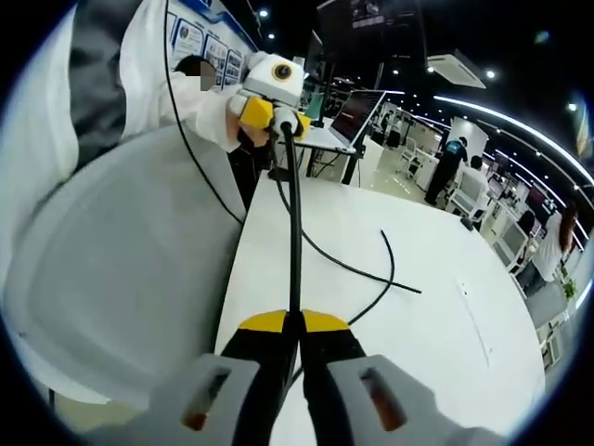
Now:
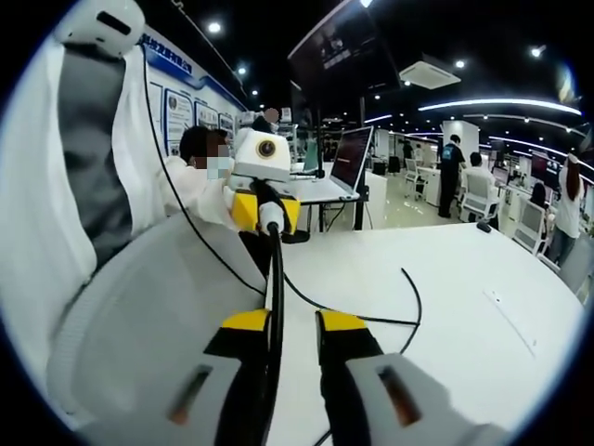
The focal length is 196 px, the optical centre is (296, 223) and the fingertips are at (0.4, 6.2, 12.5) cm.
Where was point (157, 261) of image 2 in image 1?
[142, 169]
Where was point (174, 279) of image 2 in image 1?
[157, 193]
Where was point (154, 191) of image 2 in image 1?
[153, 100]
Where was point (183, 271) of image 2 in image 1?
[167, 186]
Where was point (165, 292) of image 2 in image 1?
[145, 203]
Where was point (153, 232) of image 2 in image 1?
[144, 139]
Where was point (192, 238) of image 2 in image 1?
[183, 153]
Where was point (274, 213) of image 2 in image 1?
[289, 115]
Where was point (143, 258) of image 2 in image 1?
[128, 164]
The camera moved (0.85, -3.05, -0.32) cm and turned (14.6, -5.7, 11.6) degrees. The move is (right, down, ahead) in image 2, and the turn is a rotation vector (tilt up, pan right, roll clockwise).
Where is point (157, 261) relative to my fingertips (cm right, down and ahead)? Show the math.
In image 1: (142, 169)
Lens distortion: too large to triangulate
Depth ≈ 21.1 cm
Right of the camera ≈ -18.8 cm
Down from the camera ≈ 5.1 cm
Offset = (right, down, depth) − fingertips = (-18.8, 5.1, 21.1) − (0.4, 6.2, 12.5) = (-19.2, -1.1, 8.6) cm
Is that point where the fingertips would close? no
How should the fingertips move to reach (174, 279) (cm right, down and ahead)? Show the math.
In image 1: (157, 193)
Lens distortion: too large to triangulate
Depth ≈ 23.3 cm
Right of the camera ≈ -17.5 cm
Down from the camera ≈ 7.9 cm
Offset = (right, down, depth) − fingertips = (-17.5, 7.9, 23.3) − (0.4, 6.2, 12.5) = (-17.9, 1.7, 10.8) cm
Is that point where the fingertips would close? no
